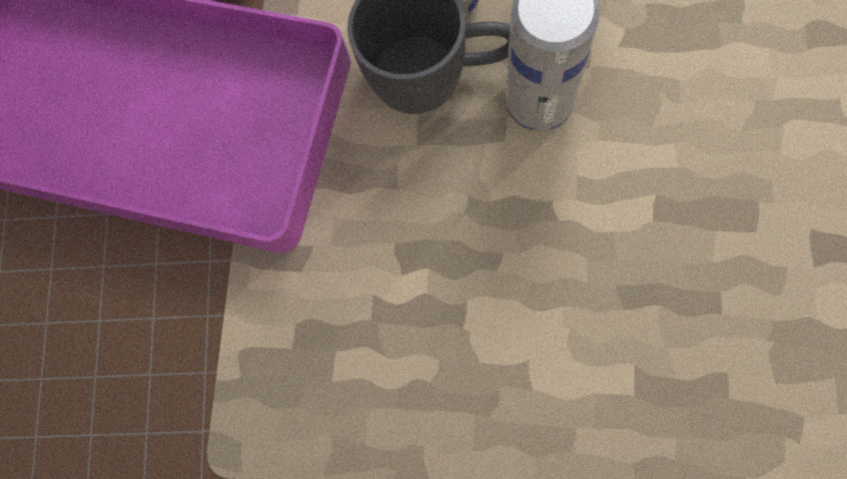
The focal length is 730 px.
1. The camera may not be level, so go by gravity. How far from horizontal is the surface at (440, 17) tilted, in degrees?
85
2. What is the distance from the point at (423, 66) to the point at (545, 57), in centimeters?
15.8
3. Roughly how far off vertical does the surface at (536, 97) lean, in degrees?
0
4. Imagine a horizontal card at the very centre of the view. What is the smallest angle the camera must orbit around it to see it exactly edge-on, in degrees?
76
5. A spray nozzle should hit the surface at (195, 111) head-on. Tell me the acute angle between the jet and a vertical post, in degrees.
0
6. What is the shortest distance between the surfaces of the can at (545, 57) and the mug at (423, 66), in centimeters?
0.4
